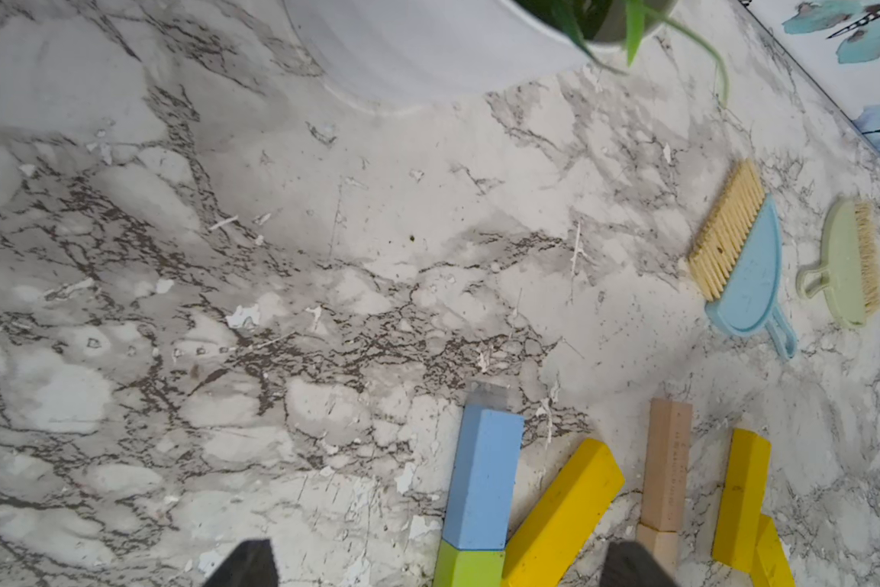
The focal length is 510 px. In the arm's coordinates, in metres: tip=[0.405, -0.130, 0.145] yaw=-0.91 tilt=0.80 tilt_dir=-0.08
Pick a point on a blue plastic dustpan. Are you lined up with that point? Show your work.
Blue plastic dustpan: at (746, 311)
Going straight down, the gripper lands at: (247, 433)
Error right in the image ≈ 0.376 m
Error up in the image ≈ 0.047 m
Image right, in the arm's axes = (cos(yaw), sin(yaw)) = (cos(-0.91), sin(-0.91)) = (0.614, -0.790)
Image up, in the arm's axes = (-sin(yaw), cos(yaw)) = (0.790, 0.614)
Move = error right × image right + error up × image up = 0.376 × (0.614, -0.790) + 0.047 × (0.790, 0.614) = (0.268, -0.268) m
Target = tip + move = (0.405, -0.130) + (0.268, -0.268) = (0.673, -0.398) m
Length of the move = √(0.268² + (-0.268)²) = 0.379 m
Lined up (within 0.02 m)? 0.379 ≥ 0.02, so no
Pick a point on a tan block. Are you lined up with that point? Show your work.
Tan block: at (669, 419)
Going straight down, the gripper lands at: (247, 433)
Error right in the image ≈ 0.260 m
Error up in the image ≈ -0.019 m (measured parallel to the ground, though from here the point appears above the landing spot)
Image right, in the arm's axes = (cos(yaw), sin(yaw)) = (cos(-0.91), sin(-0.91)) = (0.614, -0.790)
Image up, in the arm's axes = (-sin(yaw), cos(yaw)) = (0.790, 0.614)
Move = error right × image right + error up × image up = 0.260 × (0.614, -0.790) + (-0.019) × (0.790, 0.614) = (0.145, -0.217) m
Target = tip + move = (0.405, -0.130) + (0.145, -0.217) = (0.550, -0.347) m
Length of the move = √(0.145² + (-0.217)²) = 0.261 m
Lined up (within 0.02 m)? 0.261 ≥ 0.02, so no
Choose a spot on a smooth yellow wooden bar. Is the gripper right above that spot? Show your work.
Smooth yellow wooden bar: at (558, 527)
Going straight down, the gripper lands at: (247, 433)
Error right in the image ≈ 0.156 m
Error up in the image ≈ -0.060 m
Image right, in the arm's axes = (cos(yaw), sin(yaw)) = (cos(-0.91), sin(-0.91)) = (0.614, -0.790)
Image up, in the arm's axes = (-sin(yaw), cos(yaw)) = (0.790, 0.614)
Move = error right × image right + error up × image up = 0.156 × (0.614, -0.790) + (-0.060) × (0.790, 0.614) = (0.048, -0.160) m
Target = tip + move = (0.405, -0.130) + (0.048, -0.160) = (0.453, -0.290) m
Length of the move = √(0.048² + (-0.160)²) = 0.167 m
Lined up (within 0.02 m)? 0.167 ≥ 0.02, so no
